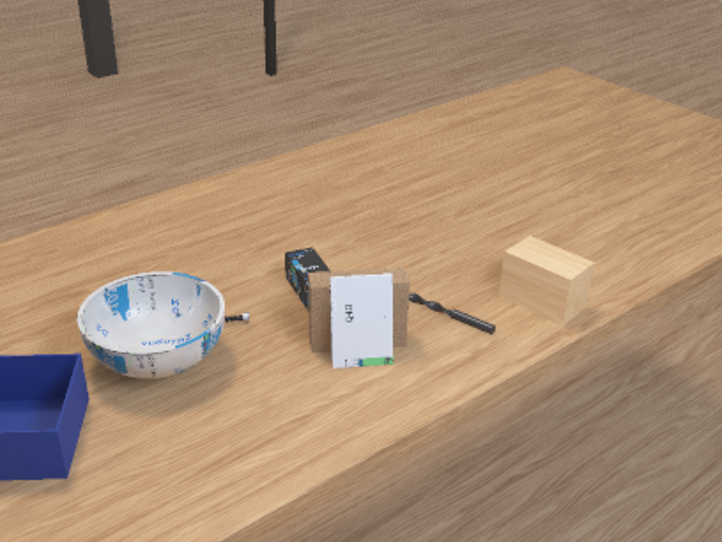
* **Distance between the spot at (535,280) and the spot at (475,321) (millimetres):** 86 mm
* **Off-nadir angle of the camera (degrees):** 58°
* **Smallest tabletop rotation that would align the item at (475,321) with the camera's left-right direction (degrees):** 36°
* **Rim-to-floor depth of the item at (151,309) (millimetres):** 58 mm
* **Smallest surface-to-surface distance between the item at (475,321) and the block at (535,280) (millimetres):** 64 mm
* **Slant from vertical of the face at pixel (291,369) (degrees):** 90°
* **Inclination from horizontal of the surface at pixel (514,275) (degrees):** 90°
